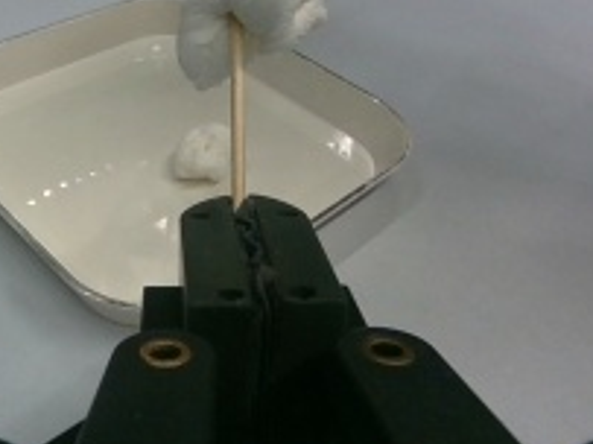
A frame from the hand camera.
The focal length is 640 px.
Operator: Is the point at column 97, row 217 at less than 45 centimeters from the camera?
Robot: Yep.
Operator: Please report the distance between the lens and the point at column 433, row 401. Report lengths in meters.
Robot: 0.068 meters.
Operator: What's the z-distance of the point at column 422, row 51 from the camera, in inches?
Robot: 13.4 inches.
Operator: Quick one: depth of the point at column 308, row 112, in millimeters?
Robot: 278 millimeters.
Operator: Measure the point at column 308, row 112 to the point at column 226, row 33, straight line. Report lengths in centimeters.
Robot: 12.6 centimeters.
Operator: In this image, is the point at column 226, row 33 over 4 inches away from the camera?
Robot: Yep.
